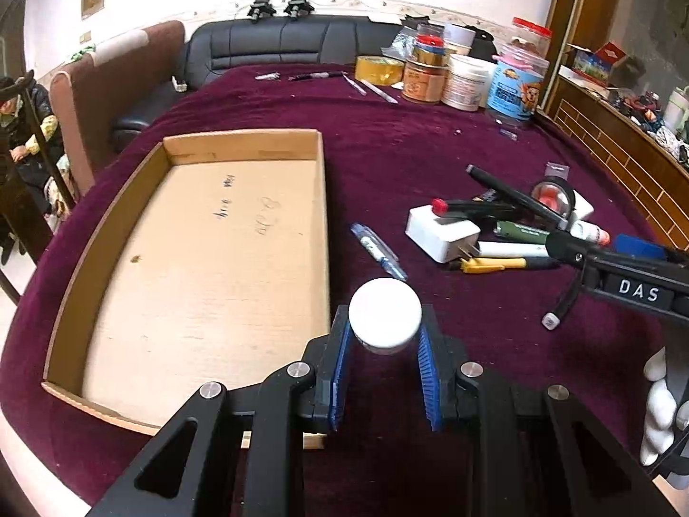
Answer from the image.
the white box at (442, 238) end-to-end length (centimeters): 6.1
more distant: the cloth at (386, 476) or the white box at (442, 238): white box
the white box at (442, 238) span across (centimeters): 3.5
